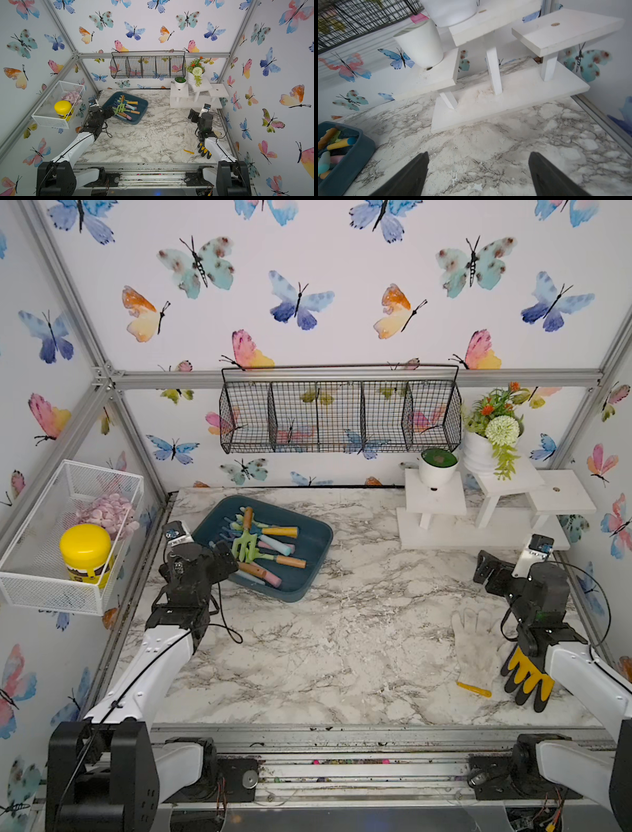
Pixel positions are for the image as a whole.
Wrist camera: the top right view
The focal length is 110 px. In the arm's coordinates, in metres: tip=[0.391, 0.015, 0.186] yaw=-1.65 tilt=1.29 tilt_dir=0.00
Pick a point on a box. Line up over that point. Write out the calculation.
Box: at (351, 160)
Going straight down, the gripper lands at: (500, 195)
Error right in the image ~ -0.391 m
Error up in the image ~ 0.072 m
Image right, in the arm's axes = (cos(yaw), sin(yaw)) = (cos(-1.65), sin(-1.65)) = (-0.079, -0.997)
Image up, in the arm's axes = (-sin(yaw), cos(yaw)) = (0.997, -0.079)
Move = error right * image right + error up * image up = -0.391 * (-0.079, -0.997) + 0.072 * (0.997, -0.079) = (0.103, 0.384) m
Goal = tip + move = (0.391, 0.015) + (0.103, 0.384) = (0.494, 0.399) m
Distance to move = sqrt(0.103**2 + 0.384**2) = 0.398 m
Lined up already (within 0.02 m)? 0.398 >= 0.02, so no
